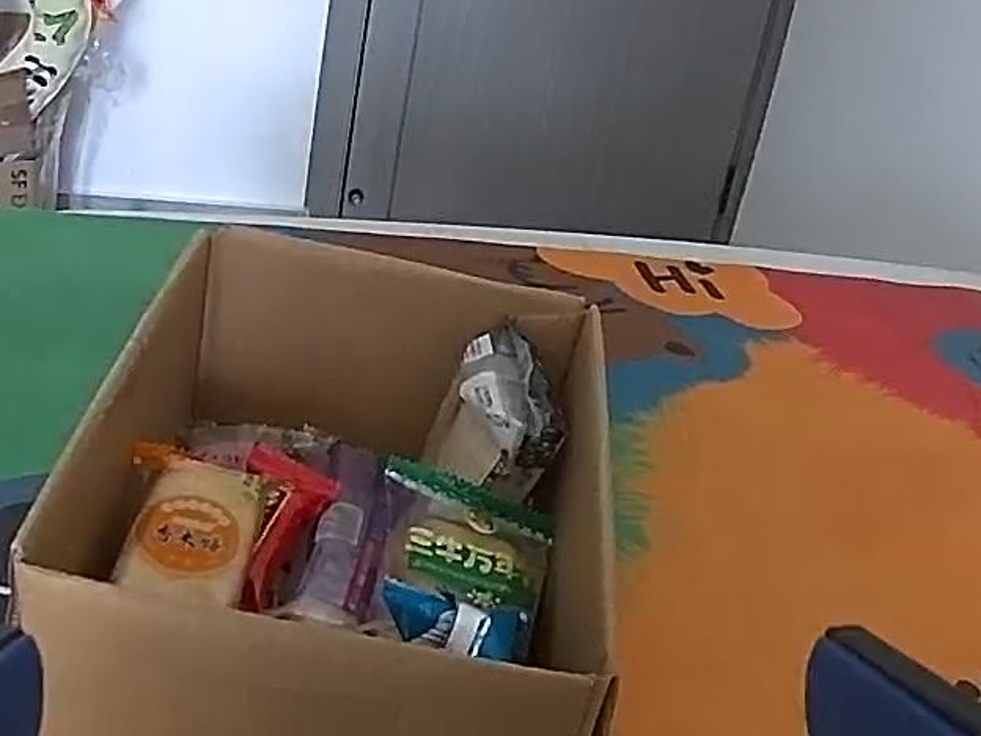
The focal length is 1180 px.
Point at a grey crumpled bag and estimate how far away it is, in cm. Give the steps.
Location: (500, 390)
Opposite edges: (450, 387), (562, 433)
Span in pixels = √((562 − 450)² + (433 − 387)²) = 121 px
True span ≈ 4.3 cm
Distance from the camera = focal length × true span ÷ span in pixels = 1180 × 4.3 ÷ 121 = 41.9 cm
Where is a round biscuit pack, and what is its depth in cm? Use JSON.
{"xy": [187, 533], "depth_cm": 34.3}
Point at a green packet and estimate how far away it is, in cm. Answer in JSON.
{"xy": [462, 548], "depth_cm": 36.5}
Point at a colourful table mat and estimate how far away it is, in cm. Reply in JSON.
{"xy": [914, 533], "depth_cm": 52.1}
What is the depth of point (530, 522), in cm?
38.8
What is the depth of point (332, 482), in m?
0.41
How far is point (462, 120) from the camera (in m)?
2.16
